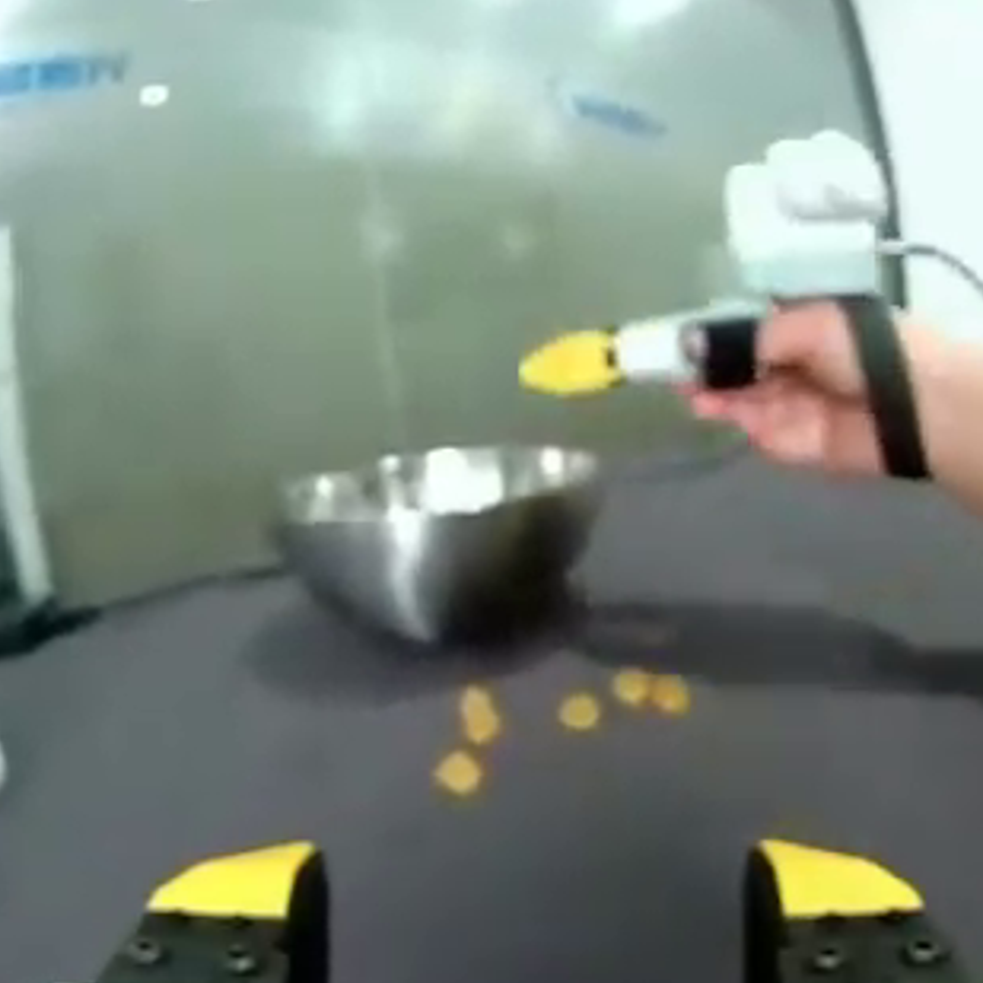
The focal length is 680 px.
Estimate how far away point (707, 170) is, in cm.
95.8
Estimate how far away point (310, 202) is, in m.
0.637
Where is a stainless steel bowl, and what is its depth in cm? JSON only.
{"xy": [443, 545], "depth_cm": 30.3}
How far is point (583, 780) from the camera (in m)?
0.234
